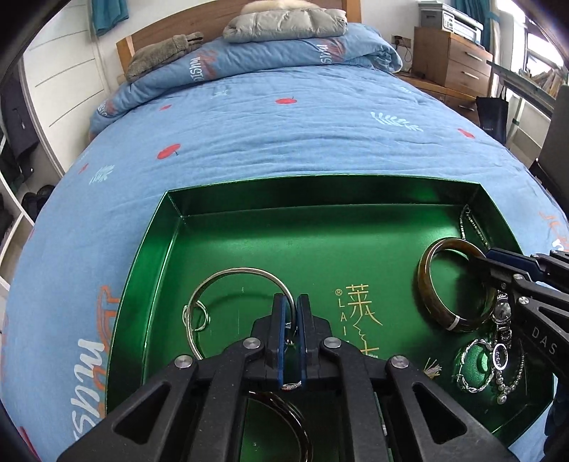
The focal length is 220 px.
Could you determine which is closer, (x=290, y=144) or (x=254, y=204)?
(x=254, y=204)

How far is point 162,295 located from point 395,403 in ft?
0.520

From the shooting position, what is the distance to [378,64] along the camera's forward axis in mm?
720

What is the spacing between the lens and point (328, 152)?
0.816 feet

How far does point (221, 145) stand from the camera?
27.7 cm

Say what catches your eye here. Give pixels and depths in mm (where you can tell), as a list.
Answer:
- silver bangle [228,275]
- bed [285,135]: 279 mm
- green tray [221,227]: 175 mm

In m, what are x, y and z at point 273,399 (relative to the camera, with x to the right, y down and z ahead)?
(-0.009, 0.086, 0.097)

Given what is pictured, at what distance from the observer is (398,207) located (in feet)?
0.569

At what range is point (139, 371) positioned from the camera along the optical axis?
0.102 meters

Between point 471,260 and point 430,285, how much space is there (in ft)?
0.198

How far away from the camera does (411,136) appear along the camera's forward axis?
0.909 feet

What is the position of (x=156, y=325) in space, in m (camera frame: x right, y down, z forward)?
(-0.094, 0.059, 0.127)

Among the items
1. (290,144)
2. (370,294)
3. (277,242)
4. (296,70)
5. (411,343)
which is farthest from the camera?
(296,70)

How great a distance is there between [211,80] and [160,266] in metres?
0.916

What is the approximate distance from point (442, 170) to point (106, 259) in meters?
0.408

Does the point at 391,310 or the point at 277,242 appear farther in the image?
the point at 277,242

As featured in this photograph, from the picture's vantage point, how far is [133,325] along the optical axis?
0.109 metres

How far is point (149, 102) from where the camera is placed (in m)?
0.689
